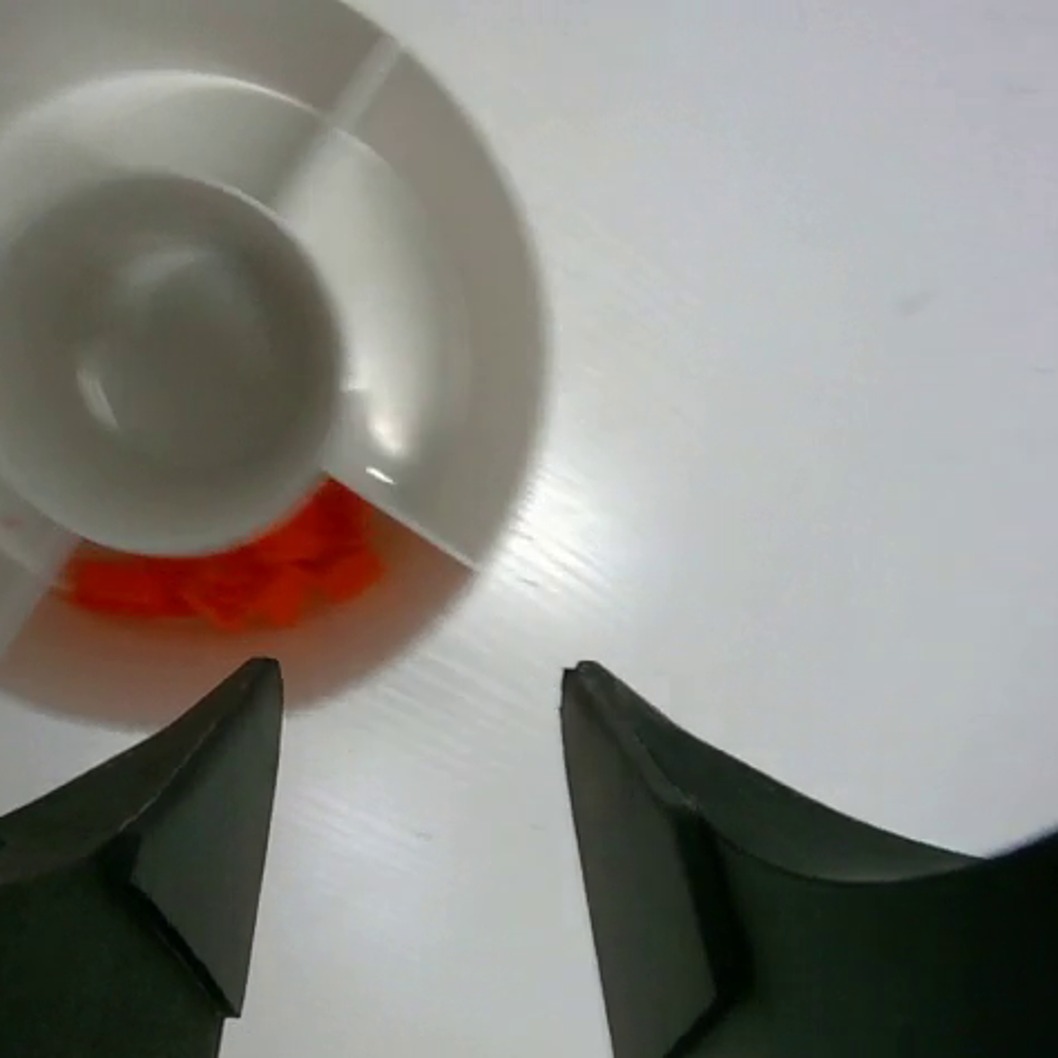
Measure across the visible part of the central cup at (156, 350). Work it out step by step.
Actual size: about 6.1 cm
Edge pixels: (156, 175), (156, 554)
Size in pixels = 554 - 175 = 379 px
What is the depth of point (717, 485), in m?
0.293
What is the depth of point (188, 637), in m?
0.223
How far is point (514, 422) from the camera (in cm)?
18.8
